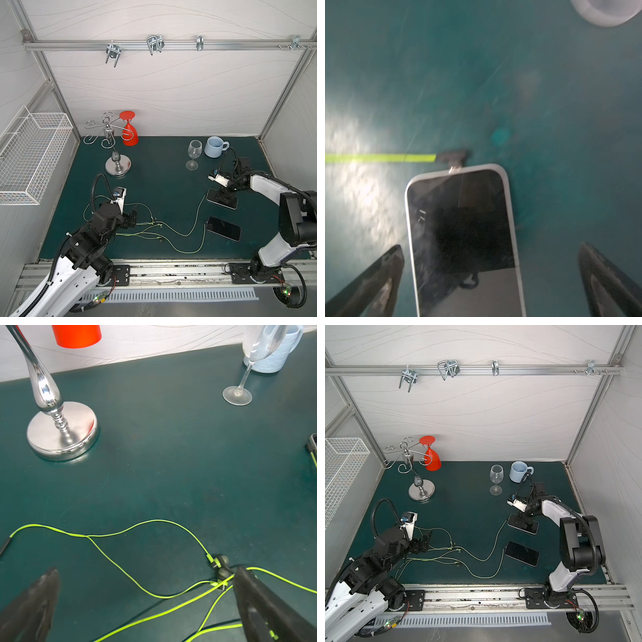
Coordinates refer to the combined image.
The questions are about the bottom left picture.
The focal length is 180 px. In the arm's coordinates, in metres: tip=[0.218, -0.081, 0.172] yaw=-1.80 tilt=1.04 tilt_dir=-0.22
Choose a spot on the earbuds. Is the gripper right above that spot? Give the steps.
Earbuds: at (219, 563)
Where the gripper would land: (147, 591)
Offset right in the picture ≈ 0.099 m
Offset up in the picture ≈ 0.029 m
Picture right, in the arm's axes = (cos(yaw), sin(yaw)) = (cos(-1.80), sin(-1.80)) = (-0.227, -0.974)
Picture up, in the arm's axes = (-sin(yaw), cos(yaw)) = (0.974, -0.227)
Move = offset right · picture right + offset up · picture up = 0.099 · (-0.227, -0.974) + 0.029 · (0.974, -0.227) = (0.006, -0.103) m
Goal = tip + move = (0.218, -0.081) + (0.006, -0.103) = (0.224, -0.184) m
Length of the move = √(0.006² + (-0.103)²) = 0.103 m
Lined up (within 0.02 m)? 0.103 ≥ 0.02, so no
